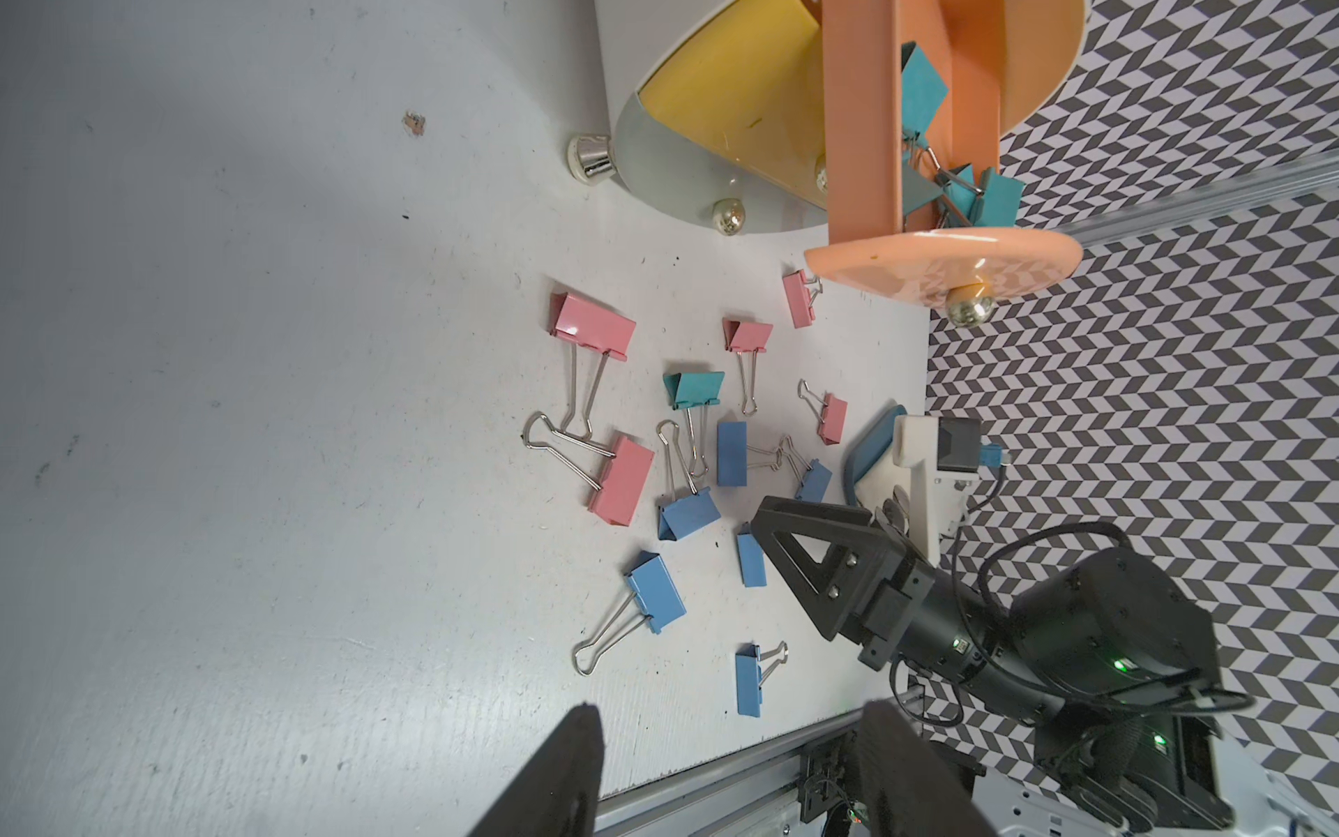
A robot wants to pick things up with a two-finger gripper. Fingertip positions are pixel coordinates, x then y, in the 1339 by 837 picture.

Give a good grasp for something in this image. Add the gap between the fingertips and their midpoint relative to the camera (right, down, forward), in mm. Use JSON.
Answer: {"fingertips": [[635, 535], [660, 642]], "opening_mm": 80, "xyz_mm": [-40, 100, 339]}

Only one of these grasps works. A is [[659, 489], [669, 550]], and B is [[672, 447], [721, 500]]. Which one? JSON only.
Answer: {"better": "A", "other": "slips"}

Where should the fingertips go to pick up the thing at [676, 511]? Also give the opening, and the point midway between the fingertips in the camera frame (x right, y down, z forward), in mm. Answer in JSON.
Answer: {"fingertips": [[653, 484], [705, 538]], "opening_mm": 72, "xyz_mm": [-17, 52, 365]}

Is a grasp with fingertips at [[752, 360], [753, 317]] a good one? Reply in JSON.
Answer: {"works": true}

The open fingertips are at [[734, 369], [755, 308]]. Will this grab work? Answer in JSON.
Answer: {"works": false, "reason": "slips"}

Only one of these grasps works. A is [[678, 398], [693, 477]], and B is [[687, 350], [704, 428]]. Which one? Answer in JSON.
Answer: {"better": "B", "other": "finger_hits_object"}

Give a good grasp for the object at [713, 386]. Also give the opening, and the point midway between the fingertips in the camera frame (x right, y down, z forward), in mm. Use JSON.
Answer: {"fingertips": [[689, 361], [693, 421]], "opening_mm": 46, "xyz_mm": [-9, -38, 377]}

